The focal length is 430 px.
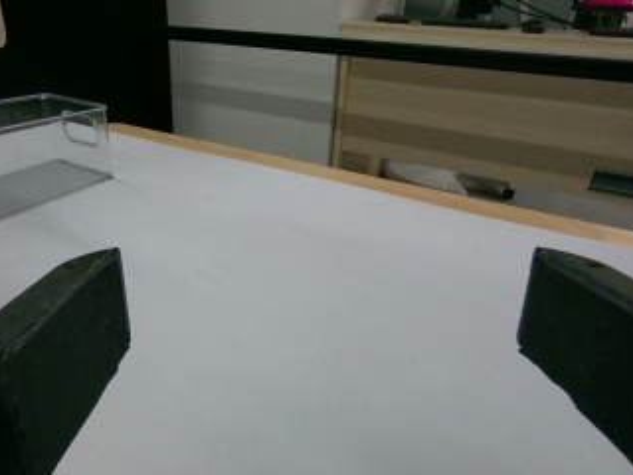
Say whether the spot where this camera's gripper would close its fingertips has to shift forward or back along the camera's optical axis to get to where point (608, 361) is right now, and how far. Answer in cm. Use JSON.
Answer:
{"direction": "back", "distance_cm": 3.5}

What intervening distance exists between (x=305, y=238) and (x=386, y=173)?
1.850 m

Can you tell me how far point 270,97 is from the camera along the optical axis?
1589mm

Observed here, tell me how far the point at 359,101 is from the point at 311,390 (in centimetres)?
141.1

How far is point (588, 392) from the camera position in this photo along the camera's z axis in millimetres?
82

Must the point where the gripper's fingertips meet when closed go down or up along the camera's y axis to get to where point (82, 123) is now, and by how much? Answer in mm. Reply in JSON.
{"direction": "up", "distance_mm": 114}

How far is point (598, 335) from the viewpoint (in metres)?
0.080

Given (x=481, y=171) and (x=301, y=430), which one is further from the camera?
(x=481, y=171)

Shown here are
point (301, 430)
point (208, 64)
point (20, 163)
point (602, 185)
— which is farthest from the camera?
point (208, 64)

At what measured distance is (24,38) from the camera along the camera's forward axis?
45.54 inches

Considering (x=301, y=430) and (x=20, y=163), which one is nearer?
(x=301, y=430)

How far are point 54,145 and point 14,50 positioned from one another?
1.083 m

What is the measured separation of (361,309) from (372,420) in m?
0.082

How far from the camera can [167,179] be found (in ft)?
1.461

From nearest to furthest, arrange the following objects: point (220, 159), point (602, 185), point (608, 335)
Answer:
point (608, 335) < point (220, 159) < point (602, 185)

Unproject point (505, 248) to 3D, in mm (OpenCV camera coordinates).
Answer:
(151, 9, 357)

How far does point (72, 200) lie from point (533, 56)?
967 mm

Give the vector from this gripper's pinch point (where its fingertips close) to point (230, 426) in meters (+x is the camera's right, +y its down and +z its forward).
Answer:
(-0.039, 0.078, 0.076)

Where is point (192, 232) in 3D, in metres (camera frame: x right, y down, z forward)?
(-0.101, -0.004, 0.344)

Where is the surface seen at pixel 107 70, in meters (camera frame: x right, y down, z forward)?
(-0.703, -0.564, 1.393)

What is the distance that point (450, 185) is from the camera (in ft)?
6.414

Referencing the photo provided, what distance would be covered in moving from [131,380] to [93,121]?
0.292 meters

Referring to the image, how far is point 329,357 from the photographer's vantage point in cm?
23.2

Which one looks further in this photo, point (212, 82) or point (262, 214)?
point (212, 82)

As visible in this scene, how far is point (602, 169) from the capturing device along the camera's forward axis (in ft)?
4.208

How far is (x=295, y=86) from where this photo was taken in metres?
1.532

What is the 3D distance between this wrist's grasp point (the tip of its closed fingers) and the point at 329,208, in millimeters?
292
